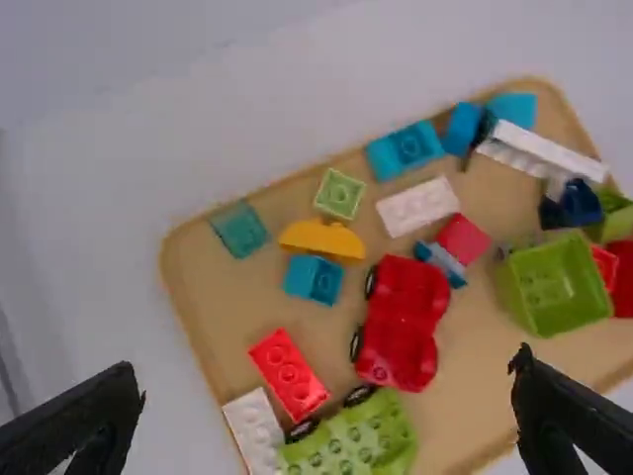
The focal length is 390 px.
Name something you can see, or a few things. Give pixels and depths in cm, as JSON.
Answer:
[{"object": "yellow block", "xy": [322, 241], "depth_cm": 28.6}]

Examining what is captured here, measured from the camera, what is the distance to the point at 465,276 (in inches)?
12.70

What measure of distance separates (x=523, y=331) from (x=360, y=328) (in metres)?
0.142

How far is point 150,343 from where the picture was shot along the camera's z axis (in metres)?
0.297

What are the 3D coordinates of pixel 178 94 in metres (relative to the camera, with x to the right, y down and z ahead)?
(-0.128, -0.128, 0.334)

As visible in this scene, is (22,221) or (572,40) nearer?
(22,221)

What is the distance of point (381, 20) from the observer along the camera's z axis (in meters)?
0.364

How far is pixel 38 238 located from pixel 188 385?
0.167 meters

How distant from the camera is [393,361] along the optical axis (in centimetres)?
27.9

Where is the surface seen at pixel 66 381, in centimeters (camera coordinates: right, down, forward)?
(-19.4, 10.5, 28.7)

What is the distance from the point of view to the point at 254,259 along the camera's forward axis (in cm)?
31.1

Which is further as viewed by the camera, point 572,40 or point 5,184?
point 572,40

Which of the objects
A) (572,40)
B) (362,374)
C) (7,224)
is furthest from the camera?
(572,40)

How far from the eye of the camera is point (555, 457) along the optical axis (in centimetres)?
8.0

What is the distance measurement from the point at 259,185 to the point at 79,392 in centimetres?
26.2

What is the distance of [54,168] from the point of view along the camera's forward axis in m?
0.314

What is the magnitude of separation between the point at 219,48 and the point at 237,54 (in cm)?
1.8

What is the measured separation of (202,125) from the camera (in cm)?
33.1
